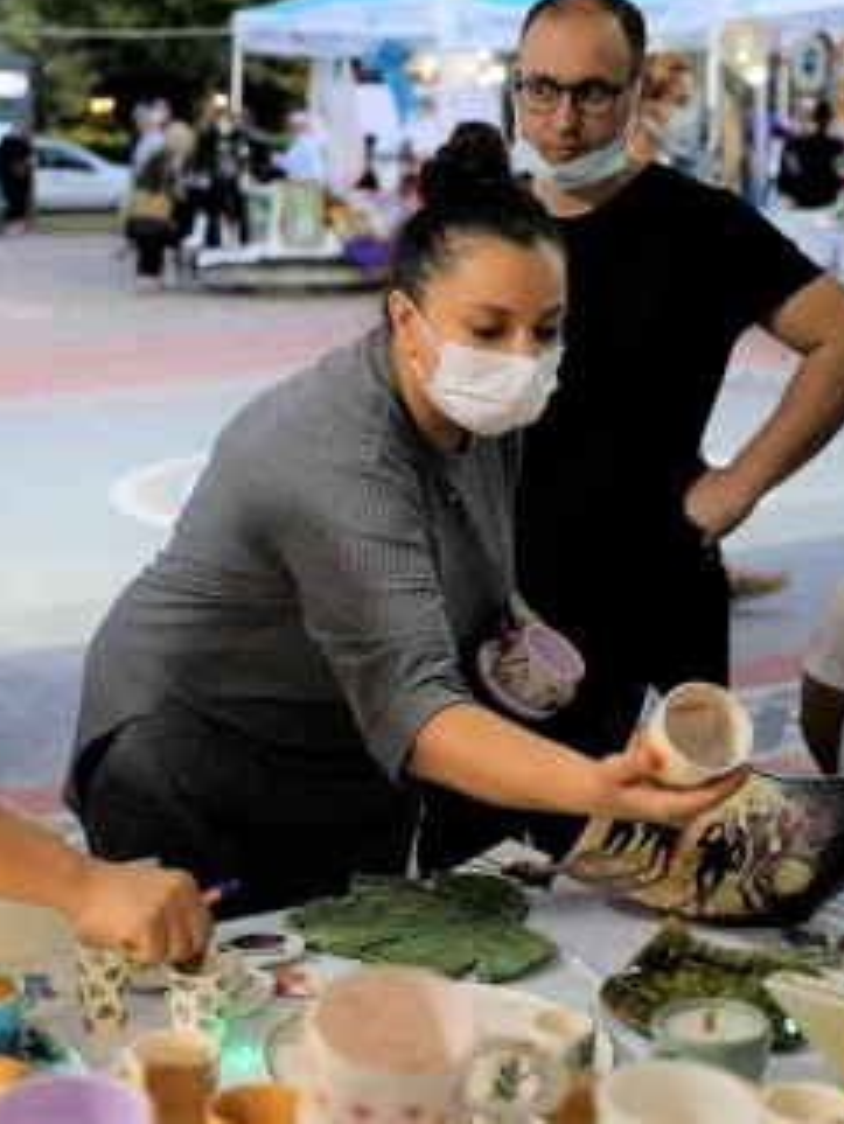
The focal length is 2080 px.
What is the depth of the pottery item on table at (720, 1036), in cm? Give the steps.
Edge pixels: (655, 1016), (770, 1051)
Real size: about 8.7 cm
Apparent size = sqrt((770 - 655)^2 + (1051 - 1016)^2) = 120 px
Distance from the camera = focal length * real size / apparent size = 2080 * 8.7 / 120 = 150.8 cm
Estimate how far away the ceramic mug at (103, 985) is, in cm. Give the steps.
Edge pixels: (103, 947), (103, 1038)
Real size: about 7.2 cm
Apparent size = 1038 - 947 = 91 px
Distance from the camera = focal length * real size / apparent size = 2080 * 7.2 / 91 = 164.6 cm
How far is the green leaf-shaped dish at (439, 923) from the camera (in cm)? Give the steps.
Edge pixels: (286, 917), (556, 945)
Real size: about 24.4 cm
Apparent size = sqrt((556 - 286)^2 + (945 - 917)^2) = 271 px
Distance from the camera = focal length * real size / apparent size = 2080 * 24.4 / 271 = 187.3 cm
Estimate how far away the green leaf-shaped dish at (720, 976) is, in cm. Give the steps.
Edge pixels: (599, 996), (799, 1032)
Real size: about 17.0 cm
Apparent size = sqrt((799 - 599)^2 + (1032 - 996)^2) = 203 px
Distance from the camera = focal length * real size / apparent size = 2080 * 17.0 / 203 = 174.2 cm
